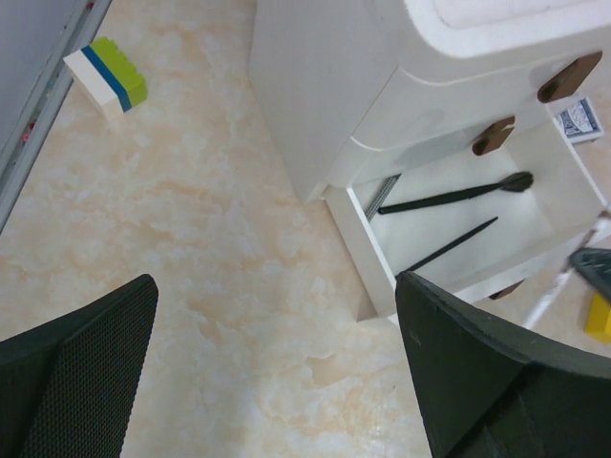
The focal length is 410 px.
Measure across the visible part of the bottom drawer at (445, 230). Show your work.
Real span ≈ 24.7 cm
Edge pixels: (353, 259), (595, 184)
Span in the image = √((595 - 353)² + (259 - 184)²) = 253 px
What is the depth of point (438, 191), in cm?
44.4
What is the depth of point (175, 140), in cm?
42.6
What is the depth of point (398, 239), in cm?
42.4
